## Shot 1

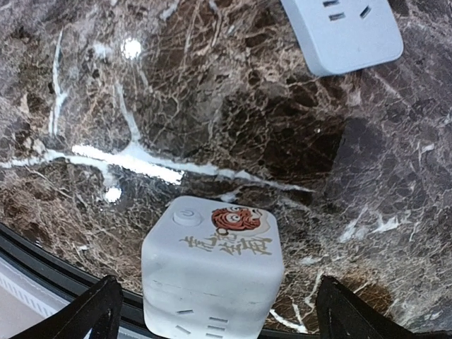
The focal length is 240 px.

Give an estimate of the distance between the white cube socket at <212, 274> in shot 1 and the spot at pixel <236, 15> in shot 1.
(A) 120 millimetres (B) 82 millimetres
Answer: A
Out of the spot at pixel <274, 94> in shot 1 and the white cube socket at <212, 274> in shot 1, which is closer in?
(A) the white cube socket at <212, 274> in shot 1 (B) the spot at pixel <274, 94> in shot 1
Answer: A
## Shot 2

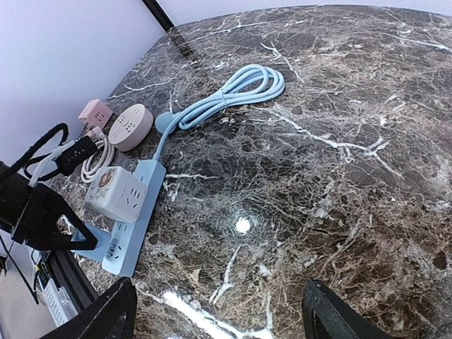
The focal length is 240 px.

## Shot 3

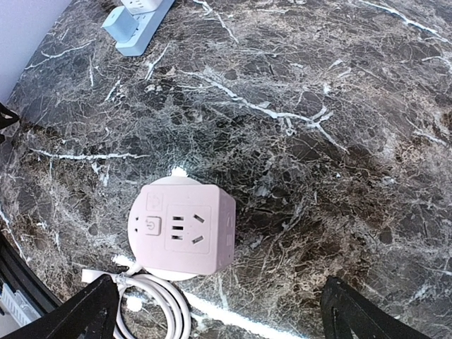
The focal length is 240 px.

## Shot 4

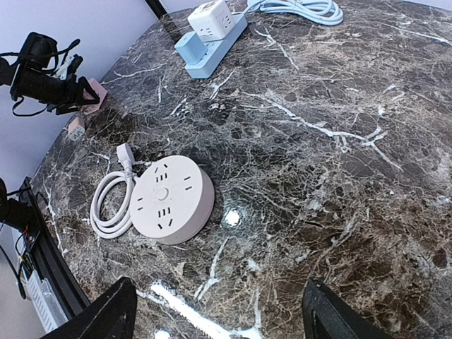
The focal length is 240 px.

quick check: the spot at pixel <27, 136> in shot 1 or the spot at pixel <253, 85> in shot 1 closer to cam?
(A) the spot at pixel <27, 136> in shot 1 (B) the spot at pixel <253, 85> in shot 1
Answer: B
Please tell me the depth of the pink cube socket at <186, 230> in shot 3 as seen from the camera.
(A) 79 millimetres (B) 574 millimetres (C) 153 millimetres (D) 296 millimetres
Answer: C
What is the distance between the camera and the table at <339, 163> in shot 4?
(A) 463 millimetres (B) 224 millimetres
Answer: B
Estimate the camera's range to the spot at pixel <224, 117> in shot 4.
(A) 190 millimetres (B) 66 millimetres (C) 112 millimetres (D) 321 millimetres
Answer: D
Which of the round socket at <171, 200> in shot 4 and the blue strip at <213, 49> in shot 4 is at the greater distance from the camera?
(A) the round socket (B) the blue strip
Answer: B
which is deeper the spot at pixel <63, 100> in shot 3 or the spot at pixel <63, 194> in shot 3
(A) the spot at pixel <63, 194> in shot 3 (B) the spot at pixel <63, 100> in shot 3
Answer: B
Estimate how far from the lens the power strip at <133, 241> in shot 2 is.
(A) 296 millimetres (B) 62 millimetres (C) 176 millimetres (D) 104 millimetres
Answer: A
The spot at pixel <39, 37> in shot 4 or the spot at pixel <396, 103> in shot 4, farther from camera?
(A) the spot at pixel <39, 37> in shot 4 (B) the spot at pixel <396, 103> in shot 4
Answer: A
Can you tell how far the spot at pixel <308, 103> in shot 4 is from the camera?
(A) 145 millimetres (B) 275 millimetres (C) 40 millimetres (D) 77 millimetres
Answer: B
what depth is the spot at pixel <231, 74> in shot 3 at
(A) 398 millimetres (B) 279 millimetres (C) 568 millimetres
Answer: B
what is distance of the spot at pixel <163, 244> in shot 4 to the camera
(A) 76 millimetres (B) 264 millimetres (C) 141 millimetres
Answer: B
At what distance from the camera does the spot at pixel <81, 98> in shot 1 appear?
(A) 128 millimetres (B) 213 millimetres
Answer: A
